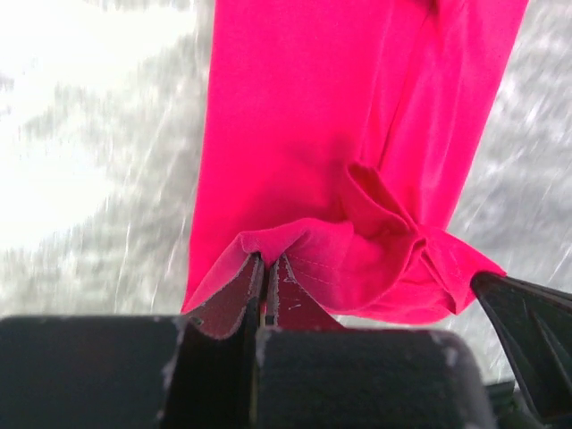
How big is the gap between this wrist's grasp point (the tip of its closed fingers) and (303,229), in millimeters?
19

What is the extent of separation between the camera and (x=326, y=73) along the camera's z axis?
0.735ft

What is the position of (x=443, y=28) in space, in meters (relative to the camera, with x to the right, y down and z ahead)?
(0.108, -0.129, 0.236)

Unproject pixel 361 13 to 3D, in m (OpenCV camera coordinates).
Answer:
(0.048, -0.128, 0.219)

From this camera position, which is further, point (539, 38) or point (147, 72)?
point (539, 38)

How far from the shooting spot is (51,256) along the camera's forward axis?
209 mm

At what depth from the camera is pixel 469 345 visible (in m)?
0.371

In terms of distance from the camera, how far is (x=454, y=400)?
0.029 m

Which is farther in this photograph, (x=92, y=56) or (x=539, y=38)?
(x=539, y=38)

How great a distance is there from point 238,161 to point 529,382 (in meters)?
0.206

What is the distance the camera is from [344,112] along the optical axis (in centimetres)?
23.4

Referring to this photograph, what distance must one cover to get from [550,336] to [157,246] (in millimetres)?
230

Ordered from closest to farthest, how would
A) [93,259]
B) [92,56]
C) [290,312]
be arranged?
[290,312] < [92,56] < [93,259]

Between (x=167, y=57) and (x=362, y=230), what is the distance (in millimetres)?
150

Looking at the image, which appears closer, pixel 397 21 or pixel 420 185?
pixel 397 21

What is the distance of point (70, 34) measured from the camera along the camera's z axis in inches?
7.05

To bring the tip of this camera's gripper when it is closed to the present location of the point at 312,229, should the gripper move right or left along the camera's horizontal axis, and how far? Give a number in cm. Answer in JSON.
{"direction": "right", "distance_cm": 1.9}

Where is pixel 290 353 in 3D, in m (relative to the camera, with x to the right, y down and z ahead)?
(0.001, 0.012, 0.032)

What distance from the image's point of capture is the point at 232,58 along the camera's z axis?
8.03 inches

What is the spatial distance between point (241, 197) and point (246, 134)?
4.0cm

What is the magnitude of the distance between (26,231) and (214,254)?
11.0 centimetres

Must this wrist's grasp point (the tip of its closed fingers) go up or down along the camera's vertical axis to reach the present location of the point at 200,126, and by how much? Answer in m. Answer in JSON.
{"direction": "up", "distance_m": 0.073}

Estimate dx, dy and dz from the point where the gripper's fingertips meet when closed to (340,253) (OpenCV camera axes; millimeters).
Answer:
(35, 1, 32)

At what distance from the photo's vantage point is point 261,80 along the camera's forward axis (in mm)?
213

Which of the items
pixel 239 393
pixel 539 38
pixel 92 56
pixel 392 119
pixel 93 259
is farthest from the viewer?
pixel 539 38

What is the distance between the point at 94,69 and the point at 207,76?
6.1cm

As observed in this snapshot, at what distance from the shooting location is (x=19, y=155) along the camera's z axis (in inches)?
7.40
